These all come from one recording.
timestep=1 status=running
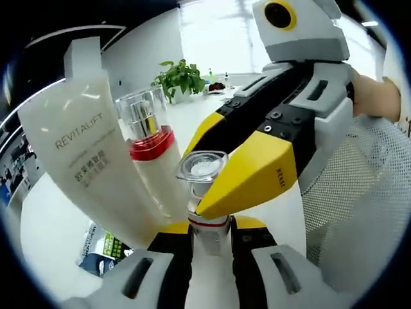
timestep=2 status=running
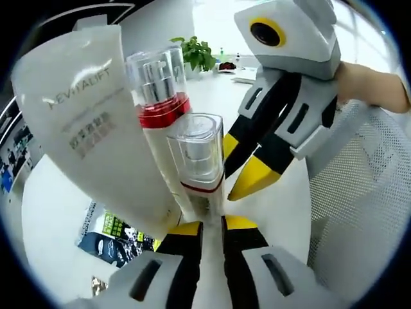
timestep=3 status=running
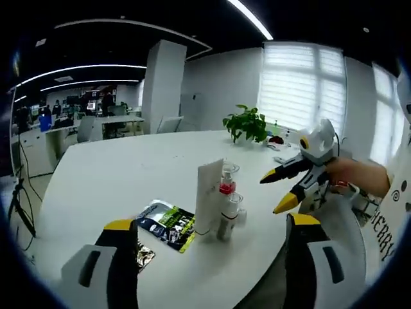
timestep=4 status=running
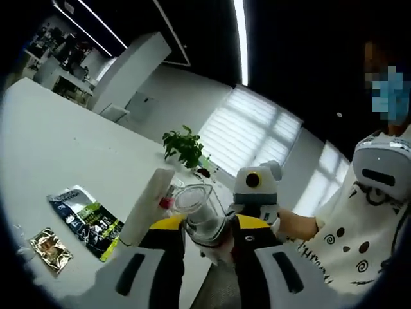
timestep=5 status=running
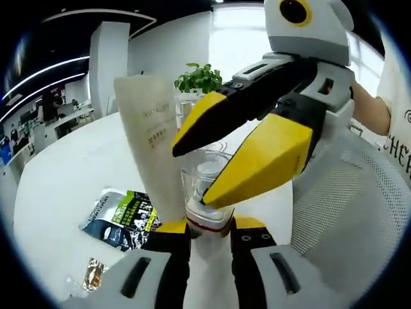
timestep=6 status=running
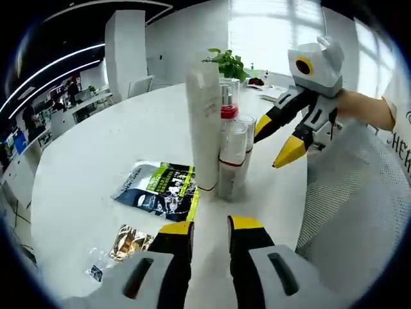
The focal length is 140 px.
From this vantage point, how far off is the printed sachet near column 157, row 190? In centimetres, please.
21.7 centimetres
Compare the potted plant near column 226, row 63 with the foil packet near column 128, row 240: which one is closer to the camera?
The foil packet
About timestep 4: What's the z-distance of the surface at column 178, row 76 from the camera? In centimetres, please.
315.3 centimetres
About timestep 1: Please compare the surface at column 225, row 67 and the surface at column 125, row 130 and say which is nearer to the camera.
The surface at column 125, row 130
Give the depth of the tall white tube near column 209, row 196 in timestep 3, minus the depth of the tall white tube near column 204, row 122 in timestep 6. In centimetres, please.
8.9 centimetres
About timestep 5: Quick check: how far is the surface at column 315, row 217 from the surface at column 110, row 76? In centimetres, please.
310.1 centimetres
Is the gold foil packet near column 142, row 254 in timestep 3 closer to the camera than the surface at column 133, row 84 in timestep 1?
Yes
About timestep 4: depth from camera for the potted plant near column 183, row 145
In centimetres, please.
102.5 centimetres
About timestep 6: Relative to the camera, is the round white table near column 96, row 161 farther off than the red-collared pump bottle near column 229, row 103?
Yes
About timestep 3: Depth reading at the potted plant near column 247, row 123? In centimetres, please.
98.9 centimetres
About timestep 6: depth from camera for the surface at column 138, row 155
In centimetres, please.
29.9 centimetres
